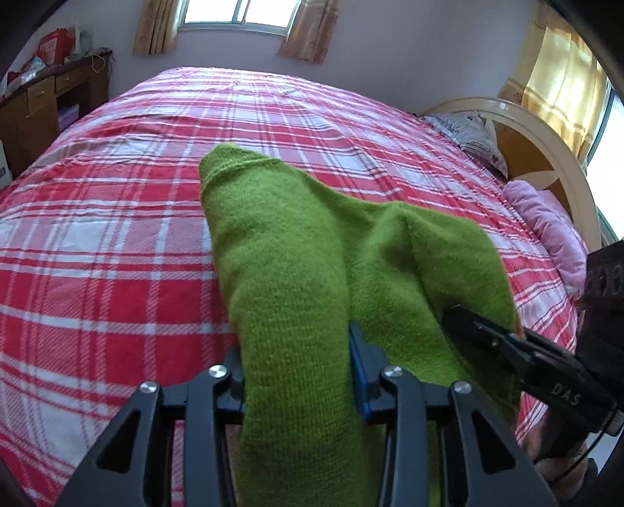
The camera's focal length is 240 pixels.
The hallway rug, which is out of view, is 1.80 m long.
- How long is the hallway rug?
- The hallway rug is 1.80 m long.
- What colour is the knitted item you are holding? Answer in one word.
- Green
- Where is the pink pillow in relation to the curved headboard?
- Next to the headboard
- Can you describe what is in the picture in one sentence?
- Black gripper fingers are holding a green knitted cloth item in front of a bed with a red and white plaid cover, in a room with curtained windows and a wooden desk.
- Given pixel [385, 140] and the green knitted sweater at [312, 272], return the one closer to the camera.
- The green knitted sweater at [312, 272]
